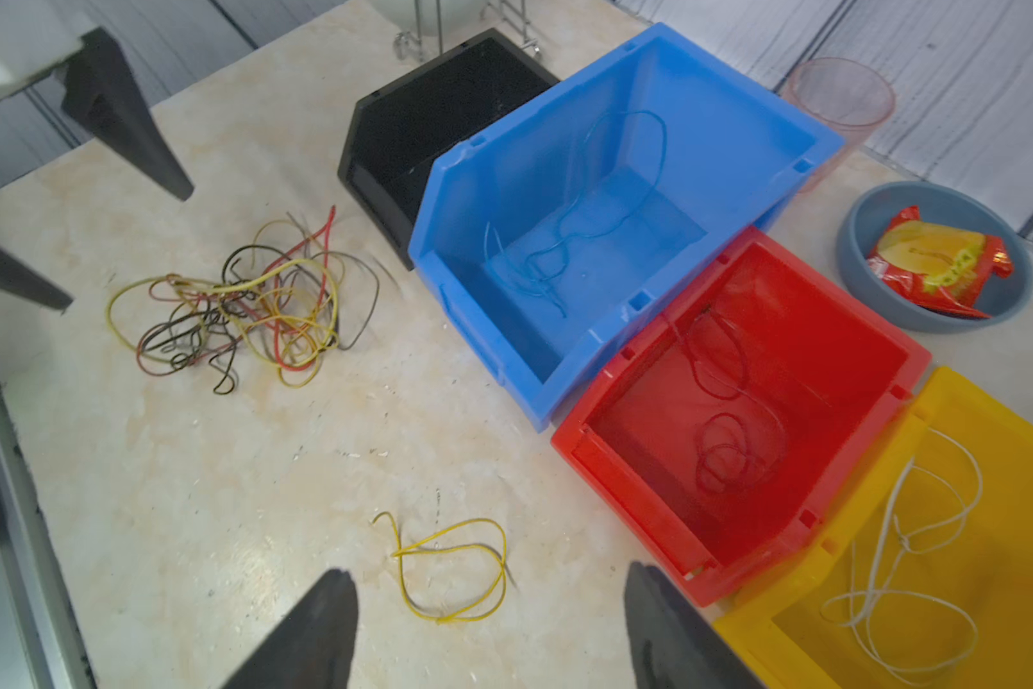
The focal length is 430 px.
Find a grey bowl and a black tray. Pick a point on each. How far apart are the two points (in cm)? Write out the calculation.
Grey bowl: pixel (947, 206), depth: about 32.3 cm
Black tray: pixel (443, 102), depth: about 38.2 cm
Gap in the image plane: about 39.7 cm
Depth gap = 38.2 - 32.3 = 5.9 cm
Distance = sqrt(gap in the image plane^2 + depth gap^2) = sqrt(39.7^2 + 5.9^2) = 40.1 cm
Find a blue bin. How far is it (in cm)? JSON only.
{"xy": [562, 235], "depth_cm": 37.1}
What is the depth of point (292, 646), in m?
0.07
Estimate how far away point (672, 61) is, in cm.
30.4
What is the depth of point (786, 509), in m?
0.22
